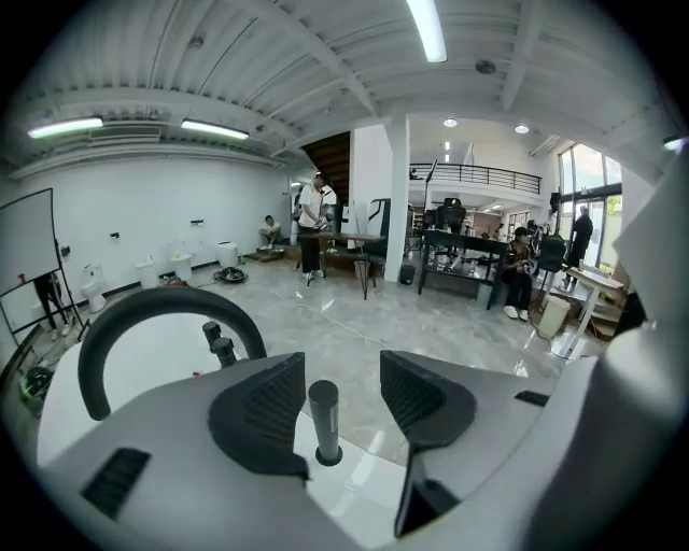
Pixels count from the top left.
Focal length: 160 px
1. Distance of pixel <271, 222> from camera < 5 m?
Yes
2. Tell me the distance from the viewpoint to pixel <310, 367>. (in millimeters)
1022 mm
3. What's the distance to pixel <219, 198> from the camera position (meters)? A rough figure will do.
3.07 m
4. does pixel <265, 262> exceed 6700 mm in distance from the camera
No
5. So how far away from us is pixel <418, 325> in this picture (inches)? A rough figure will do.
59 in
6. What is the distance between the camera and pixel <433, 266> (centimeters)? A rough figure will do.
221 cm
